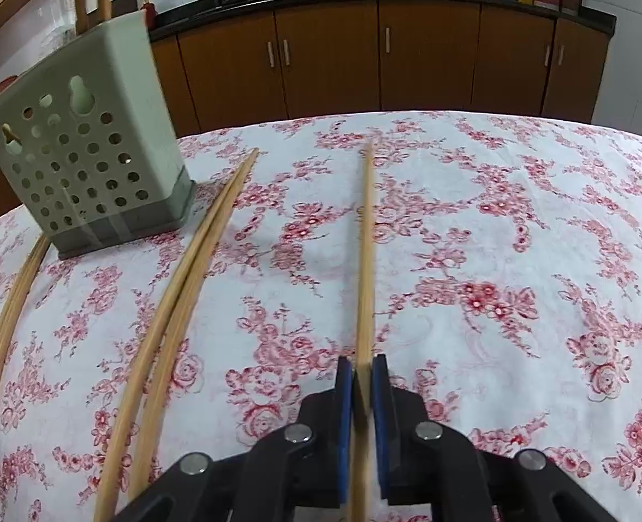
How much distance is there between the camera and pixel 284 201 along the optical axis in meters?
0.21

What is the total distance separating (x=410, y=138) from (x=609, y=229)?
17.6 cm

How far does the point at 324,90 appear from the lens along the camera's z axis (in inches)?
47.69

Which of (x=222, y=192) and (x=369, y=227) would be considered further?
(x=222, y=192)

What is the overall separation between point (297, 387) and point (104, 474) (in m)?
0.10

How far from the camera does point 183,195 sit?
22.1 centimetres

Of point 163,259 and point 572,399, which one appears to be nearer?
point 572,399

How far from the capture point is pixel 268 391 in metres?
0.13

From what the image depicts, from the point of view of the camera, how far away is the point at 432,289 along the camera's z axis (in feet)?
0.50

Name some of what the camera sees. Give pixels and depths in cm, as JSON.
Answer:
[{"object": "pale green perforated utensil holder", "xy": [88, 147], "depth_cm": 15.8}, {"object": "single chopstick", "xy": [364, 257], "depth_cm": 16.9}]

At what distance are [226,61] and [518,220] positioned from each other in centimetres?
126.8

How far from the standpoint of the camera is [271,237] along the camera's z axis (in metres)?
0.19

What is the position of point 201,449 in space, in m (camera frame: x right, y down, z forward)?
(-0.049, 0.072, 0.111)

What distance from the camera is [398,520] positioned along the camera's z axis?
0.279 ft

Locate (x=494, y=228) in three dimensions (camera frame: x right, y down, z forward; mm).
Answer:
(101, -21, 177)

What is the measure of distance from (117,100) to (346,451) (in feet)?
0.63

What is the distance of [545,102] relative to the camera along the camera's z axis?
1.20 m

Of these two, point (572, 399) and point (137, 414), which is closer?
point (572, 399)
